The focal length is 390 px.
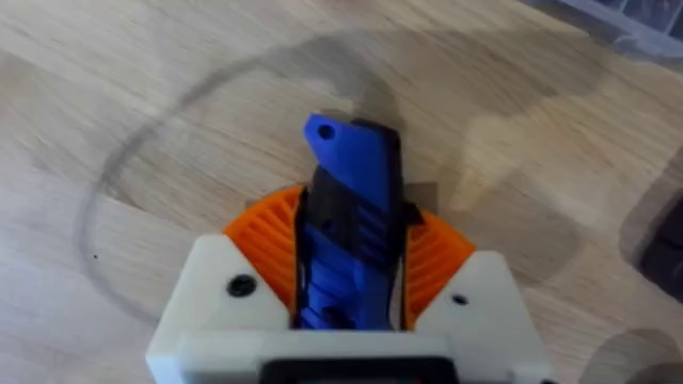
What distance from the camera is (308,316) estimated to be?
186 millimetres

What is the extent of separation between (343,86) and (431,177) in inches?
2.58

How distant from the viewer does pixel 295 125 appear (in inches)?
7.59

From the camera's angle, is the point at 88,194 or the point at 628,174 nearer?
the point at 88,194

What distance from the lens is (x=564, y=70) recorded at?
19.8 centimetres

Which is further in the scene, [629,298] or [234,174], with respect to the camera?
[629,298]

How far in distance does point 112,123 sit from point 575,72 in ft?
0.753

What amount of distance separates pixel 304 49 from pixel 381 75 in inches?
1.53

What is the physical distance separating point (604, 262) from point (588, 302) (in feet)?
0.085

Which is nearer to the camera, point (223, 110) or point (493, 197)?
point (223, 110)

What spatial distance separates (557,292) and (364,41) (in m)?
0.180

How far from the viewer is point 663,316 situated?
0.239 m

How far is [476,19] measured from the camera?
0.188 metres

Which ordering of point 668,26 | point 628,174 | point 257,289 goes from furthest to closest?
point 628,174, point 668,26, point 257,289

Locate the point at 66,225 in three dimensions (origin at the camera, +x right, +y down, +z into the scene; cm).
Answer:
(-13.9, 2.0, 19.5)

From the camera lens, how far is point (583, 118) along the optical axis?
0.205 meters

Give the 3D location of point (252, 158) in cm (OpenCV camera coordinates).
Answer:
(-4.7, -1.4, 19.5)

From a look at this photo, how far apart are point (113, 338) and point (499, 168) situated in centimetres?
22.7

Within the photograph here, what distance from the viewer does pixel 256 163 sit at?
19.6 cm

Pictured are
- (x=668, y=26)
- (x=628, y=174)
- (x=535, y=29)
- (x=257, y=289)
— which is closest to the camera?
(x=257, y=289)

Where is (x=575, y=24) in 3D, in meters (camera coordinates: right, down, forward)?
(0.113, -0.080, 0.191)

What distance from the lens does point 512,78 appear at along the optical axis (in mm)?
196

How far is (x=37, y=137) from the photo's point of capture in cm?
18.4
